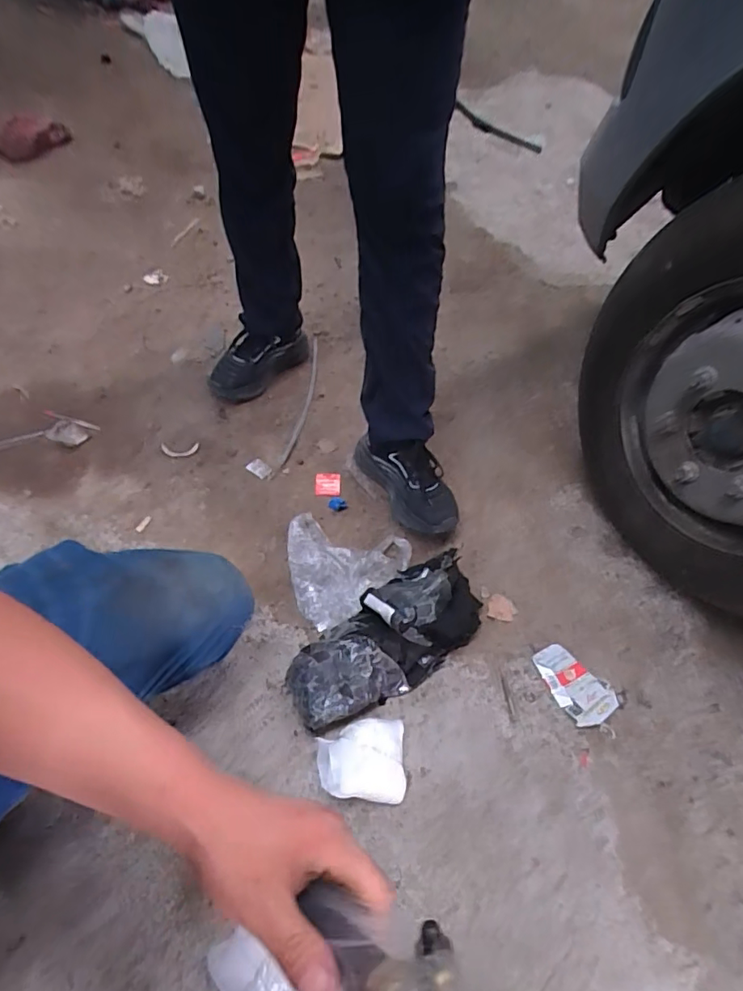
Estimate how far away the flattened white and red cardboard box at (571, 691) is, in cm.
83.7
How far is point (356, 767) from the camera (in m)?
0.68
